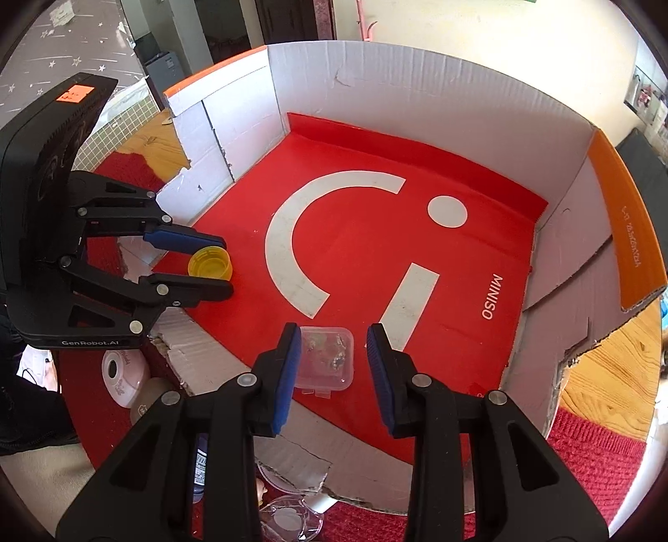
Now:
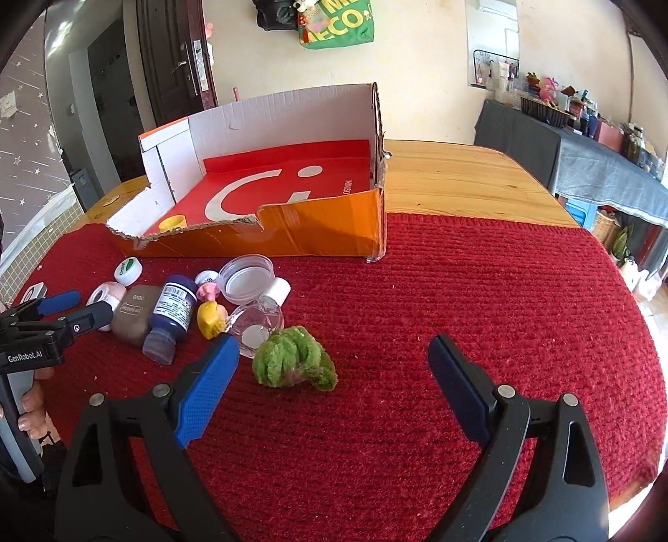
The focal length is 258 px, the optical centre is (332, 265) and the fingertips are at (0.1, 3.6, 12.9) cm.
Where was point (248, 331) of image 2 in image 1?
[283, 512]
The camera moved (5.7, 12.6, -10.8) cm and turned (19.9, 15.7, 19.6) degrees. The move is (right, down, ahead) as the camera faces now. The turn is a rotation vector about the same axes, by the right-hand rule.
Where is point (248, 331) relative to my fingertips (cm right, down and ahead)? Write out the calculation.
Same point in image 1: (283, 512)
Lens distortion: too large to triangulate
Depth by eye ≈ 14.3 cm
Right of the camera ≈ -4.9 cm
Down from the camera ≈ 3.9 cm
Offset = (right, down, depth) - fingertips = (-4.9, 3.9, 14.3) - (0.1, 3.6, 12.9) = (-5.0, 0.3, 1.4) cm
Would closing now pinch that exact spot? no
